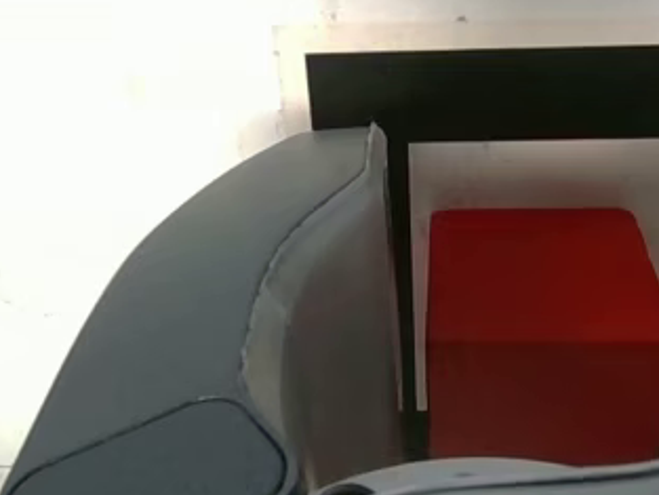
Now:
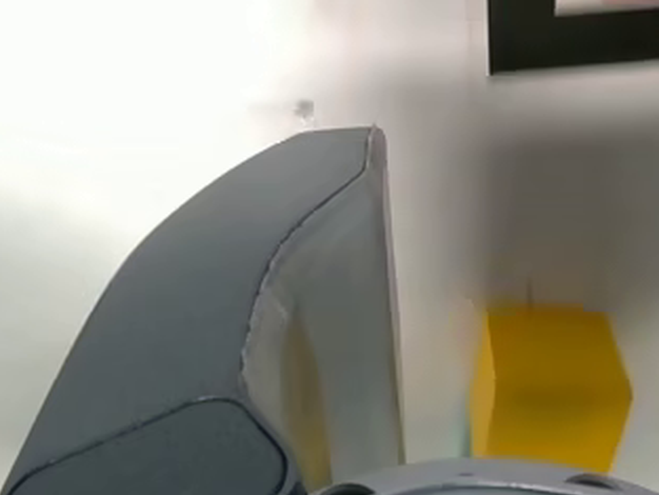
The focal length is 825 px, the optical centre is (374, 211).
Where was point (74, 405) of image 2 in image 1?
on the gripper
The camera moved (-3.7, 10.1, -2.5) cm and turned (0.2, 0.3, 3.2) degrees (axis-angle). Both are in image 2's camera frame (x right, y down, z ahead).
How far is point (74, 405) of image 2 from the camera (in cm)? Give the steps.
Match in image 1: it moves with the camera, so can't triangulate
Depth by eye ≈ 7.8 cm
